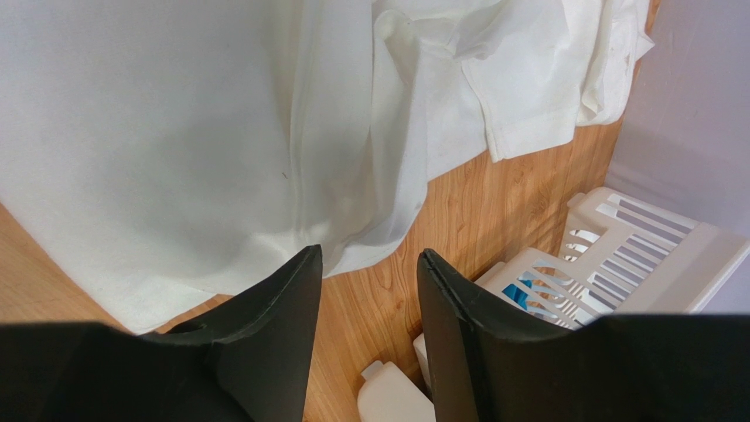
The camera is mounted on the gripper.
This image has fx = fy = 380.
**lateral offset of the basket at pixel (616,255) from the gripper fingers? Reply in plain English.**
Maybe 23 centimeters right.

**How far does the arm still need to advance before the fingertips are even with the basket at pixel (616,255)? Reply in plain English.**
The basket at pixel (616,255): 11 centimeters.

